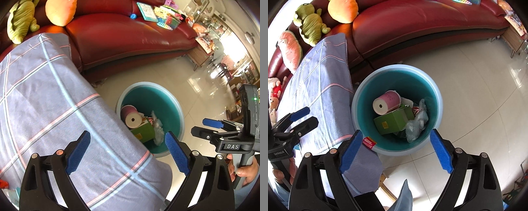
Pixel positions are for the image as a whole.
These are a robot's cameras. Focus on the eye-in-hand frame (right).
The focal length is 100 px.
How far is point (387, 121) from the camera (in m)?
0.294
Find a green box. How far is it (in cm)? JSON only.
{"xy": [393, 121], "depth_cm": 28.2}
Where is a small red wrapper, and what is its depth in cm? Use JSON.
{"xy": [369, 142], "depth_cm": 22.3}
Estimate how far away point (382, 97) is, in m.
0.302
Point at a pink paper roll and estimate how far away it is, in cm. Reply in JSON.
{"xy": [387, 102], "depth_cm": 29.6}
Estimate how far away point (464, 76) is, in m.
0.634
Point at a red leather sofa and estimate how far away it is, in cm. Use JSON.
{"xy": [422, 24], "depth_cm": 37.9}
